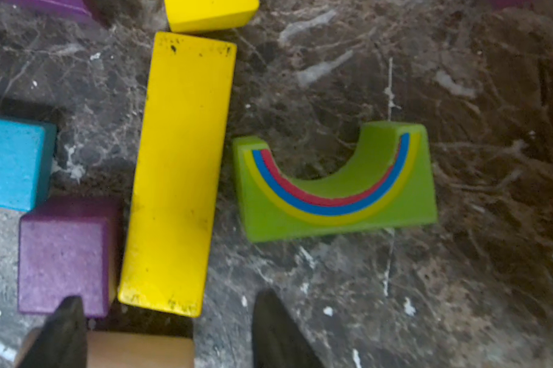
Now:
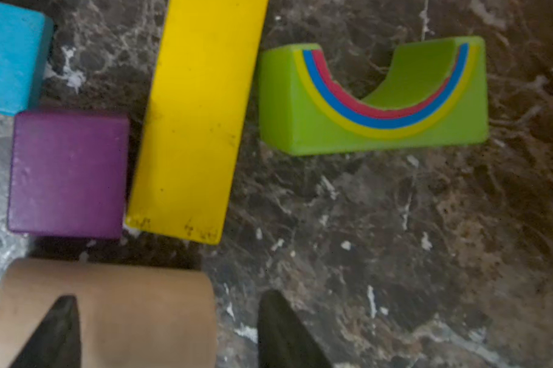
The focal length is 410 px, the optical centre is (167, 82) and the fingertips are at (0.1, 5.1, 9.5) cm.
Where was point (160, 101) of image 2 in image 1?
[141, 194]
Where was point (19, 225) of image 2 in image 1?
[26, 309]
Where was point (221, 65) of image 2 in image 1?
[191, 159]
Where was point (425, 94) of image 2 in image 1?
[371, 181]
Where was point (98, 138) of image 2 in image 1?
[86, 233]
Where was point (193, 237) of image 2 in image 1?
[176, 310]
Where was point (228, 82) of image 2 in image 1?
[198, 174]
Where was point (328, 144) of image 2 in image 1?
[281, 232]
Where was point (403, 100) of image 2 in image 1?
[350, 188]
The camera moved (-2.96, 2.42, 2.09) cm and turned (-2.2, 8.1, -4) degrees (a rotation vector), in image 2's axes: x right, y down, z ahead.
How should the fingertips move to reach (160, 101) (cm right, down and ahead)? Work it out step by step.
In image 1: (141, 194)
Lens distortion: small
Without the rotation = (141, 194) rotated by (2.2, -8.1, 4) degrees = (75, 175)
Shift in x = 75 − 160 = -85 px
Pixels from centre = 75 − 167 = -92 px
Depth = (focal length × move right − pixels from centre × move ahead) ÷ shift = (410 × (-2.96) − (-92) × 2.09) ÷ (-85) = (-1213.6 − (-192.28)) ÷ (-85) = -1021.32 ÷ (-85) = 12.0 cm
Right of the camera = (x − centre x) × depth ÷ focal length = (160 − 167) × 12.0 ÷ 410 = -0.2 cm
Down from the camera = (y − centre y) × depth ÷ focal length = (101 − 82) × 12.0 ÷ 410 = 0.6 cm
Offset = (right, down, depth) − fingertips = (-0.2, 0.6, 12.0) − (0.1, 5.1, 9.5) = (-0.3, -4.5, 2.5) cm
Is that point where the fingertips would close? no
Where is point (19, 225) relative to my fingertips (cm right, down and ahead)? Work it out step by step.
In image 1: (26, 309)
Lens distortion: small
Without the rotation = (26, 309) rotated by (2.2, -8.1, 4) degrees = (-55, 290)
Shift in x = -55 − 19 = -74 px
Pixels from centre = -55 − 167 = -222 px
Depth = (focal length × move right − pixels from centre × move ahead) ÷ shift = (410 × (-2.96) − (-222) × 2.09) ÷ (-74) = (-1213.6 − (-463.98)) ÷ (-74) = -749.62 ÷ (-74) = 10.1 cm
Right of the camera ≈ -3.7 cm
Down from the camera ≈ 3.3 cm
Offset = (right, down, depth) − fingertips = (-3.7, 3.3, 10.1) − (0.1, 5.1, 9.5) = (-3.8, -1.8, 0.6) cm
Is that point where the fingertips would close? maybe
